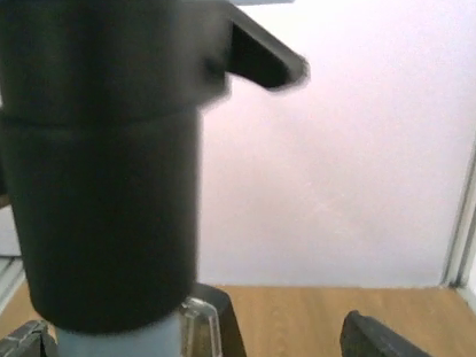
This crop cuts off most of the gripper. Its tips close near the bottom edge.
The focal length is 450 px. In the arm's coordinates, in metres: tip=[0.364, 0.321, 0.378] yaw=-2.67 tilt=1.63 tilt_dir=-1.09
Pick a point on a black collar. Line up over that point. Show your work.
Black collar: pixel (100, 199)
Spot straight below the gripper: below the picture
Gap right in the picture ≈ -0.016 m
Gap up in the picture ≈ -0.014 m (measured parallel to the ground, though from here the point appears above the landing spot)
Picture right, in the arm's axes = (cos(yaw), sin(yaw)) = (cos(-2.67), sin(-2.67)) = (-0.891, -0.454)
Picture up, in the arm's axes = (-sin(yaw), cos(yaw)) = (0.454, -0.891)
Move = gap right * picture right + gap up * picture up = -0.016 * (-0.891, -0.454) + (-0.014) * (0.454, -0.891) = (0.008, 0.020) m
New position = tip + move = (0.364, 0.321) + (0.008, 0.020) = (0.372, 0.341) m
Distance to move = sqrt(0.008^2 + 0.020^2) = 0.022 m
Lined up before moving (within 0.02 m)? 0.022 >= 0.02, so no
